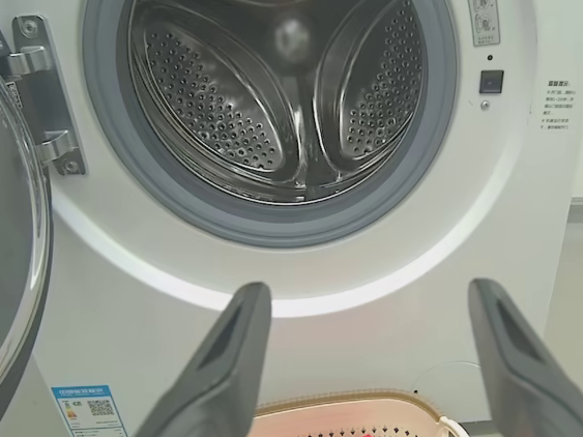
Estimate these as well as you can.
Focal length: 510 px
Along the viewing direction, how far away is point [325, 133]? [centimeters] 49.2 centimeters or so.
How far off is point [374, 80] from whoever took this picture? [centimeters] Roughly 46.0 centimeters.
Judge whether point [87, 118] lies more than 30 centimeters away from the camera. yes
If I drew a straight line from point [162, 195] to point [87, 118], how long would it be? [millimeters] Somewhere around 91 millimeters.
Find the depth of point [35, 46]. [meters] 0.442 meters or so.
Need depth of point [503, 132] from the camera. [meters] Its depth is about 0.462 meters.
